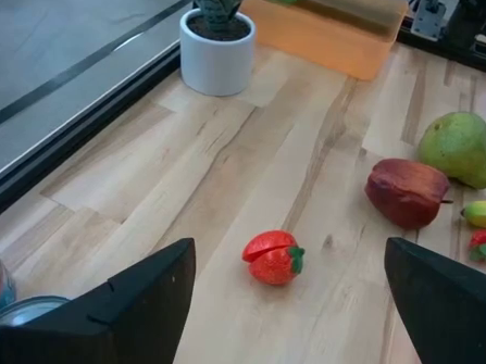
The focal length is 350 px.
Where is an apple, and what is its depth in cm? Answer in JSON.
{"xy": [407, 193], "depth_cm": 33.4}
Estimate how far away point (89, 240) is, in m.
0.308
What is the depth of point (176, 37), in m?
2.136
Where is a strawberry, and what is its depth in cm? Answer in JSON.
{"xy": [271, 258], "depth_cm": 28.4}
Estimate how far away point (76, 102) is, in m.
1.649
